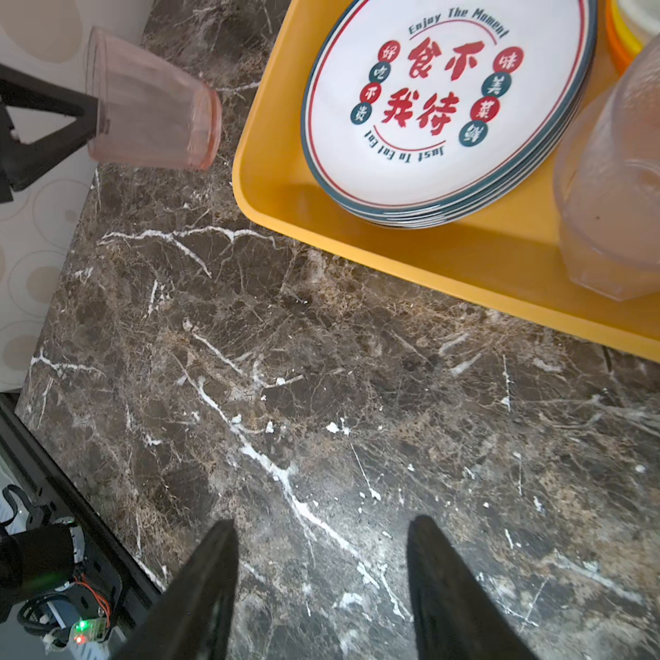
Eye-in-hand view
### If horizontal pixel positions are counted from the image's right edge, is the translucent pink cup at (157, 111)'s value larger or smaller than the gripper's?
larger

### With the camera held level facing north, which way from centre lies the translucent pink cup, east or west?
west

